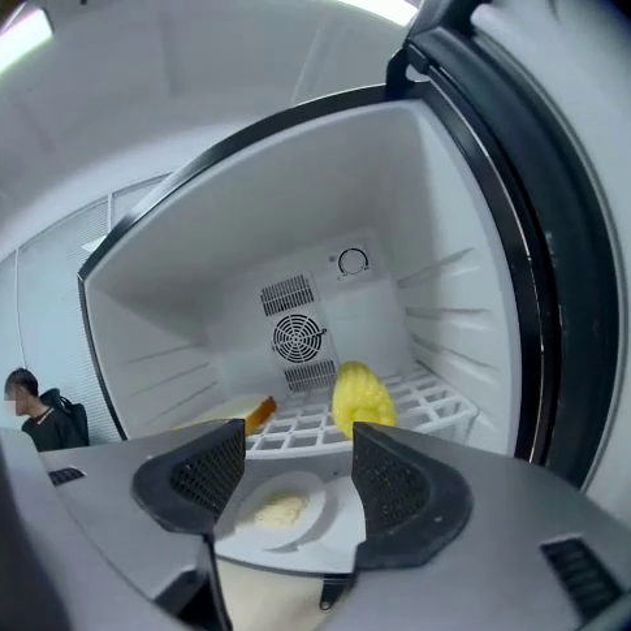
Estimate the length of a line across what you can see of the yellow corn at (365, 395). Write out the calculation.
True span ≈ 4.3 cm
Edges: (332, 405), (387, 389)
Span in the image = √((387 − 332)² + (405 − 389)²) = 57 px
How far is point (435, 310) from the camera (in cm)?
17.0
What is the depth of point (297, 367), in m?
0.328
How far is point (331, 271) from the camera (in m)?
0.297
